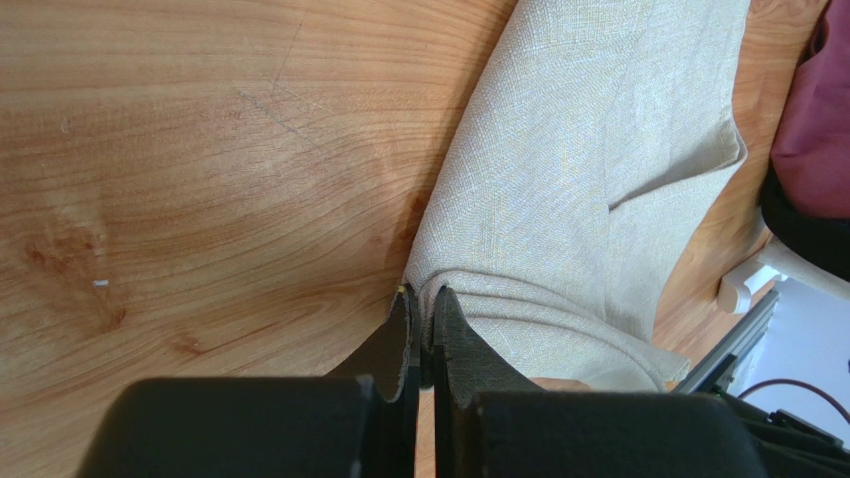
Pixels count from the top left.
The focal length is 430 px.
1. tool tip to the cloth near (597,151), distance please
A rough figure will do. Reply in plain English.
The gap between the jaw tips and the cloth near (597,151) is about 11 centimetres.
